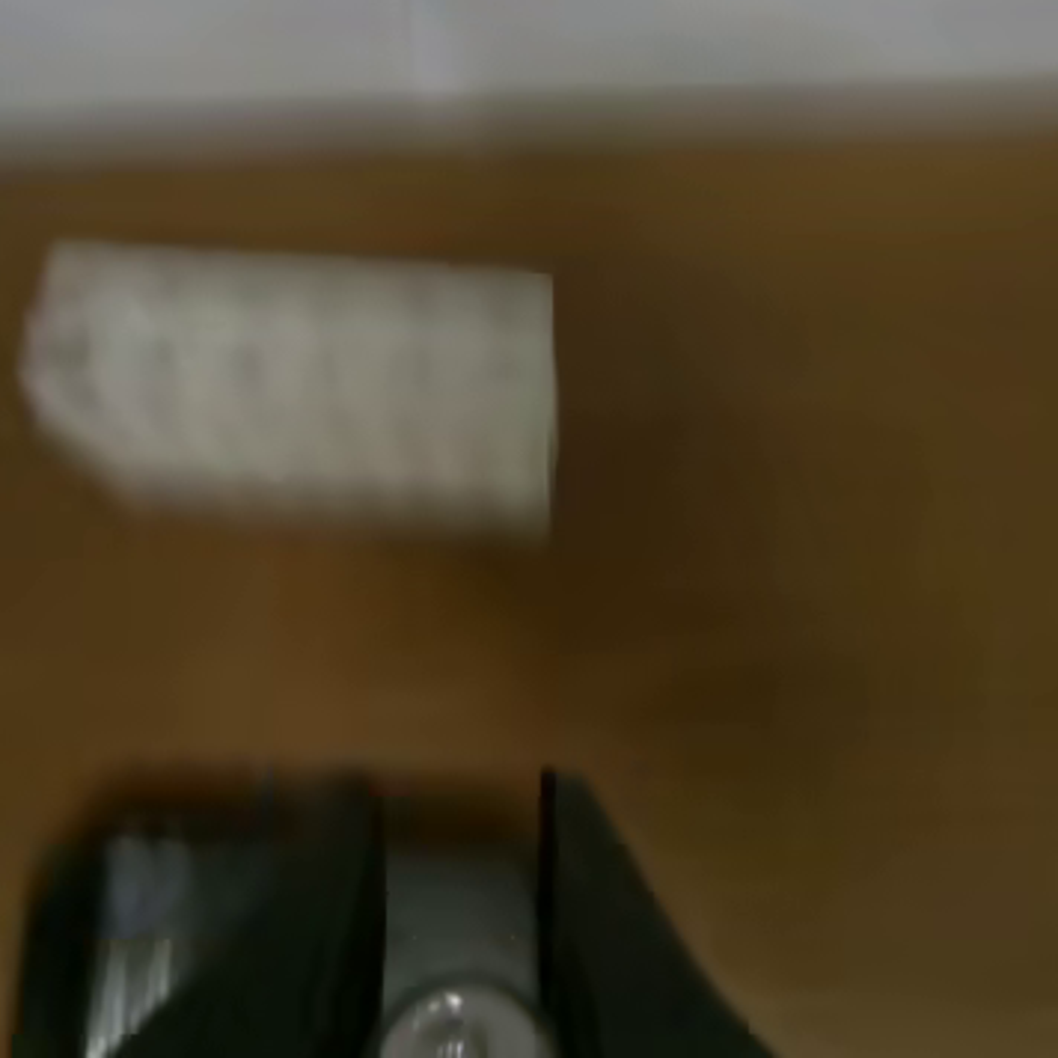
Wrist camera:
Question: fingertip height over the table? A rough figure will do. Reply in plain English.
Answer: The drop is 11 inches.

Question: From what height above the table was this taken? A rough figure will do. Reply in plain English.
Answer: It's 15 inches up.

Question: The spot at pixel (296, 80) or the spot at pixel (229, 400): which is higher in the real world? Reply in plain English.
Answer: It's the spot at pixel (229, 400).

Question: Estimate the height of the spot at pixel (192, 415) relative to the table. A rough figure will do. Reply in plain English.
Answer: It's 3 inches up.

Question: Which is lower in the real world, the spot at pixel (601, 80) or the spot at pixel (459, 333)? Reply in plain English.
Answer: It's the spot at pixel (601, 80).

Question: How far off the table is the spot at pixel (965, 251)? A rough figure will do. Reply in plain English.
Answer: It's 0 inches up.

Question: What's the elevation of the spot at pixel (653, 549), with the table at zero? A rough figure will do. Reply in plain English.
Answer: Its height is 0 inches.

